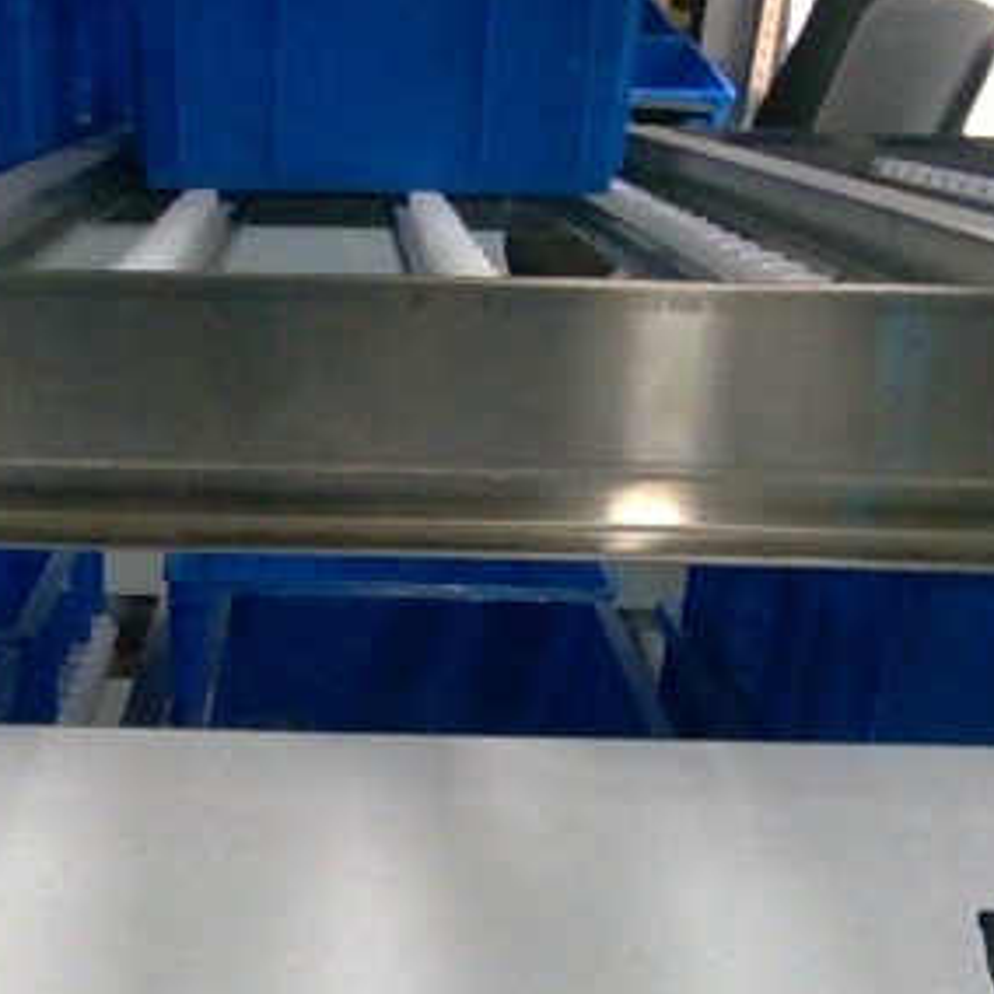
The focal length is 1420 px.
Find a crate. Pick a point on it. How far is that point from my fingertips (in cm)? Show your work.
Where the fingertips would meet: at (411, 929), depth ≈ 10.0 cm
Crate: at (495, 99), depth ≈ 90.8 cm
Ahead = object depth − fingertip depth = 90.8 − 10.0 = 80.8 cm
Right of the fingertips ≈ 12.4 cm
Down from the fingertips ≈ -35.3 cm
Straight-line distance = √(ahead² + right² + down²) = √(80.8² + 12.4² + (-35.3)²) = 89.0 cm
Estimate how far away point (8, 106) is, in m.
0.90
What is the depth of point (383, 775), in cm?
54.5
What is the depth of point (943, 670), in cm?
83.8
